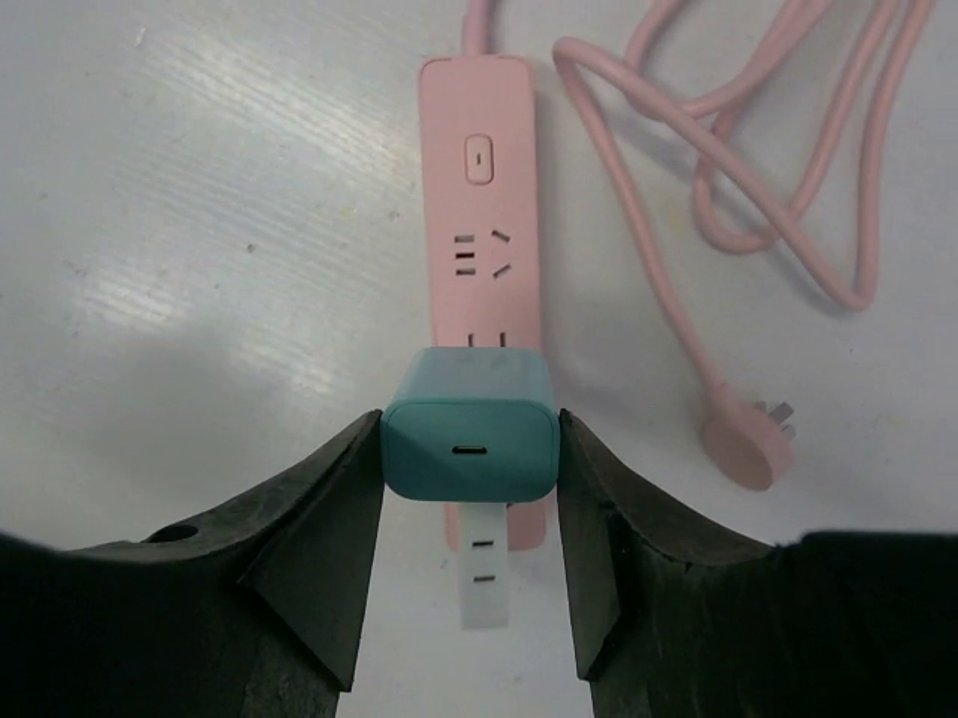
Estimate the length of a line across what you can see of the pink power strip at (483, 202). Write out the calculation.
True span ≈ 4.3 cm
Opposite edges: (426, 205), (537, 201)
Apparent span = sqrt((537 - 426)^2 + (205 - 201)^2) = 111 px
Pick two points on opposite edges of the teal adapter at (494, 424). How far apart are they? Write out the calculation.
True span ≈ 4.0 cm
Opposite edges: (382, 424), (557, 424)
Apparent span = 557 - 382 = 175 px
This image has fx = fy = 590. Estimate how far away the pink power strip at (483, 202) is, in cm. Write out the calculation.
Distance from the camera = focal length * true span / apparent span = 590 * 4.3 / 111 = 22.9 cm
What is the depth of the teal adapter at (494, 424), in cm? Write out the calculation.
Distance from the camera = focal length * true span / apparent span = 590 * 4.0 / 175 = 13.5 cm
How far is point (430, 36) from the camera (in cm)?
24.1
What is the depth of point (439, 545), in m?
0.28
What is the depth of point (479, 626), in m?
0.20
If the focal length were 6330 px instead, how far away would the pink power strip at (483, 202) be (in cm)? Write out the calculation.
Distance from the camera = focal length * true span / apparent span = 6330 * 4.3 / 111 = 245.2 cm
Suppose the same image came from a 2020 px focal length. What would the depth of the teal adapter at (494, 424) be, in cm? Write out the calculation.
Distance from the camera = focal length * true span / apparent span = 2020 * 4.0 / 175 = 46.2 cm
